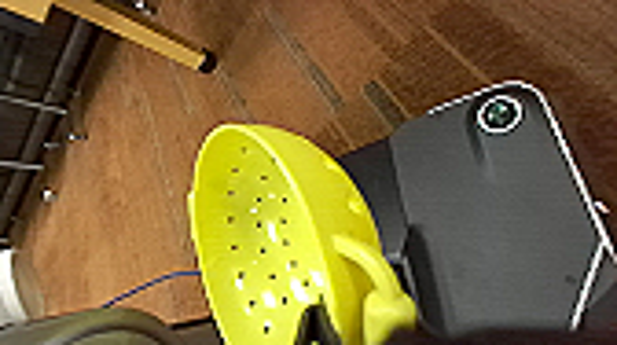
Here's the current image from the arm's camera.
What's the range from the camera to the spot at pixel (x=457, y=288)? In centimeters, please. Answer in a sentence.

The z-distance from the camera to the spot at pixel (x=457, y=288) is 46.1 centimeters.

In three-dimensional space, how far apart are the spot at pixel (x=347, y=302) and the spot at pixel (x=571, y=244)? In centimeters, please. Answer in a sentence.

A string stretched from the spot at pixel (x=347, y=302) to the spot at pixel (x=571, y=244) would measure 38.7 centimeters.

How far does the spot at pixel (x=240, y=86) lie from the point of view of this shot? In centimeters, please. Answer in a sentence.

From the viewpoint of this photo, the spot at pixel (x=240, y=86) is 134.2 centimeters away.

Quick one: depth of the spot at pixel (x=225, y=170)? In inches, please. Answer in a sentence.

The spot at pixel (x=225, y=170) sits 8.1 inches from the camera.

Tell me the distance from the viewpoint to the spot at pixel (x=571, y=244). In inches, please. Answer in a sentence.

From the lens, the spot at pixel (x=571, y=244) is about 15.0 inches away.

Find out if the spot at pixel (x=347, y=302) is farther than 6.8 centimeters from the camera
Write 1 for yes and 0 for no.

1

